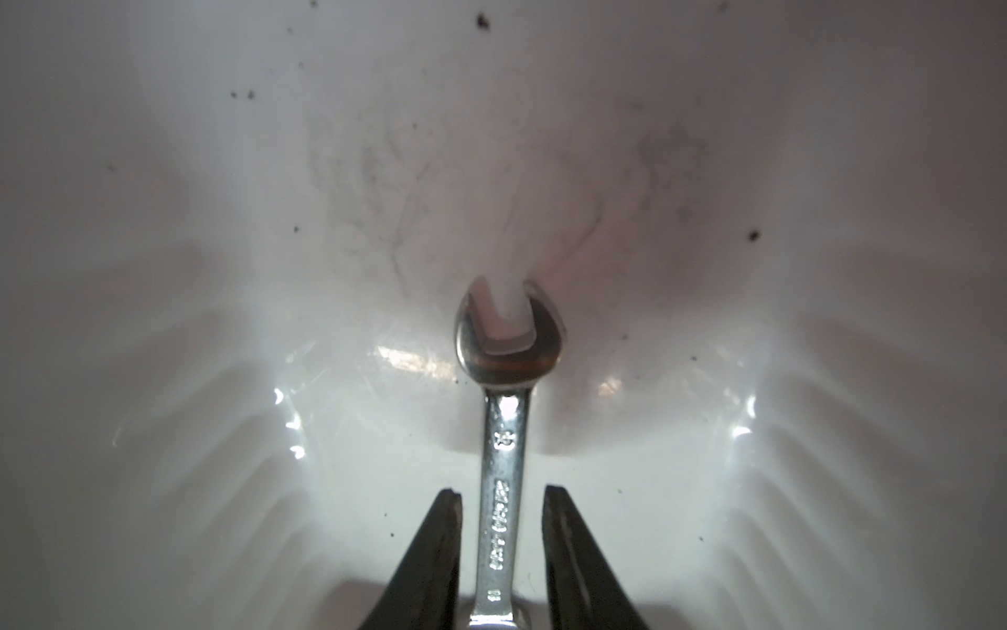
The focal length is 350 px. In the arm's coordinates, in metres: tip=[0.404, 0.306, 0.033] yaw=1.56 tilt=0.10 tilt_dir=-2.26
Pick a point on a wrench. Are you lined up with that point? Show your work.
Wrench: pixel (504, 463)
Going straight down, the gripper lands at: (503, 462)
Gap right in the image ≈ 0.000 m
Gap up in the image ≈ -0.001 m
Image right, in the arm's axes = (cos(yaw), sin(yaw)) = (cos(1.56), sin(1.56)) = (0.011, 1.000)
Image up, in the arm's axes = (-sin(yaw), cos(yaw)) = (-1.000, 0.011)
Move = gap right × image right + gap up × image up = 0.000 × (0.011, 1.000) + (-0.001) × (-1.000, 0.011) = (0.001, 0.000) m
New position = tip + move = (0.404, 0.306) + (0.001, 0.000) = (0.405, 0.306) m
Length of the move = √(0.001² + 0.000²) = 0.001 m
Lined up (within 0.02 m)? 0.001 < 0.02, so yes
